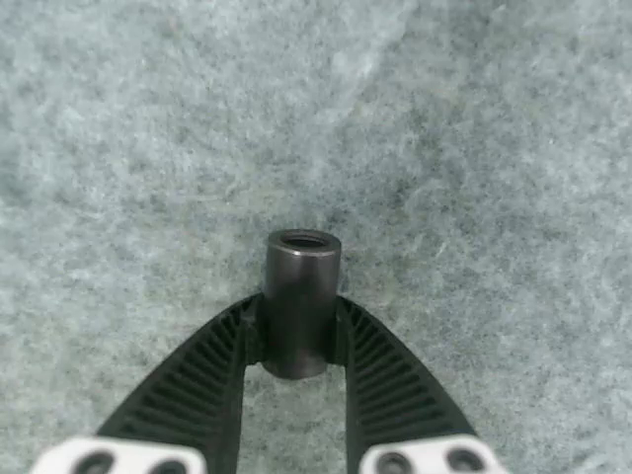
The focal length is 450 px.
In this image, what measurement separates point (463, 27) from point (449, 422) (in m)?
0.103

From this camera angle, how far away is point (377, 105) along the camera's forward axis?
12.8 cm

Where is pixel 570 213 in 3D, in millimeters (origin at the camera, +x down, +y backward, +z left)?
(-6, -140, -80)

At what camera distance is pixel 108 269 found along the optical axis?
0.130 meters

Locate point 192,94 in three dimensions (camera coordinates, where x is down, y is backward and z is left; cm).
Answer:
(-3.8, -12.2, 3.3)

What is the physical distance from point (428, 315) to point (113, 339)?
3.77 inches

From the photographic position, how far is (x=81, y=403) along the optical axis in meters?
0.134

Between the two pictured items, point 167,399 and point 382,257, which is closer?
point 167,399

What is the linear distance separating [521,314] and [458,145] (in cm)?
5.8

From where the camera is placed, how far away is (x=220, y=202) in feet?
0.427

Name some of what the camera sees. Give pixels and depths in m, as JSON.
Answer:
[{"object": "sleeve", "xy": [301, 286], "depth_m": 0.112}]

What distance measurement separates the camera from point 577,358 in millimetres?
148

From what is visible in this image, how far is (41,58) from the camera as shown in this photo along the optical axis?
0.382 feet

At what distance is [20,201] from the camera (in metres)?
0.122

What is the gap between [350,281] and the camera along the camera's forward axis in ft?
0.450

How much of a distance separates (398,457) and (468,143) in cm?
9.2

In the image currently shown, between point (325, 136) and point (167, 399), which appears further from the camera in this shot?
point (325, 136)

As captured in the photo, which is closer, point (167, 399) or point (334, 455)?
point (167, 399)
